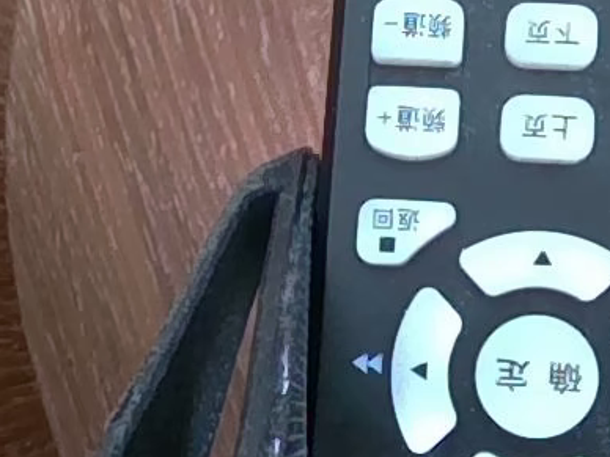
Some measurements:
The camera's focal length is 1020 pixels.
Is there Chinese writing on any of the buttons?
Yes, several of the white buttons have Chinese characters on them.
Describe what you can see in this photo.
A black remote control with white buttons lies on a brown wood-grain surface, filling the right side of the view. The Chinese labels on its buttons appear upside down. A dark gripper finger reaches up from the bottom, with its tip against the left edge of the remote.
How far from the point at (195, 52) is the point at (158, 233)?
0.037 m
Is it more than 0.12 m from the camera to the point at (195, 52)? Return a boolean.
true
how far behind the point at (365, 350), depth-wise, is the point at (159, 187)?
0.092 m
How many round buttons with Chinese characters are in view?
Just one.
